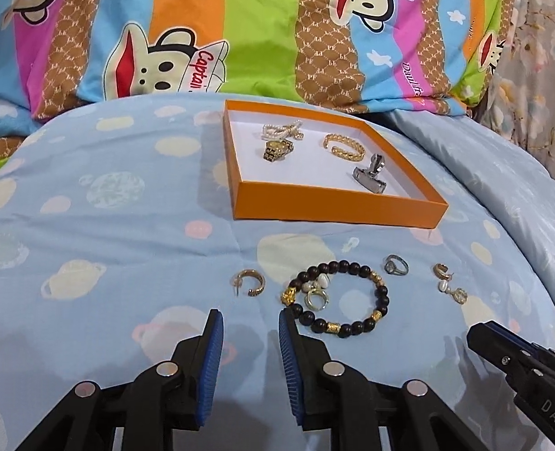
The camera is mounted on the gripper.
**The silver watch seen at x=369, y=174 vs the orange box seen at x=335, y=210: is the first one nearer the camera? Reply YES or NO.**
NO

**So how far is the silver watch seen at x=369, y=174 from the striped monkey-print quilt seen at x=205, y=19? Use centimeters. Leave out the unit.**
39.9

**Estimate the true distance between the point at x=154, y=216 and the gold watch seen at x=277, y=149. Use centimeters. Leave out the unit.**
14.5

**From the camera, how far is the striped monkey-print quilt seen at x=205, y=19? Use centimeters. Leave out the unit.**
38.7

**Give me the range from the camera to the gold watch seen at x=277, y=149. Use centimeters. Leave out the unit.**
27.9

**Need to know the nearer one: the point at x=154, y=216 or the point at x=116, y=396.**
point at x=116, y=396

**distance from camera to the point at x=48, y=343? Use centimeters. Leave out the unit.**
10.0

